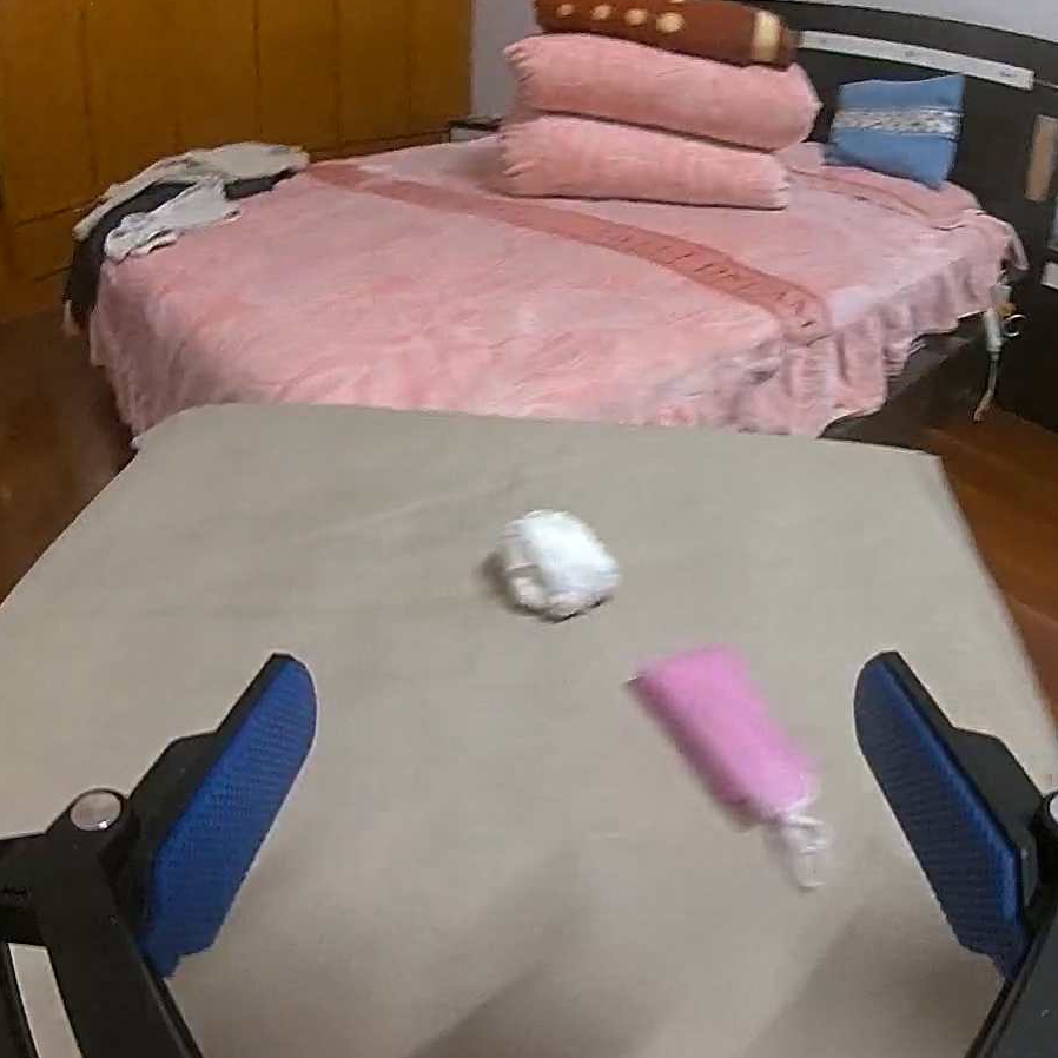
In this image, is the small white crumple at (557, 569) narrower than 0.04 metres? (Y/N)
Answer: N
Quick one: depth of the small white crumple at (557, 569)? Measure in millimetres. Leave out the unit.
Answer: 333
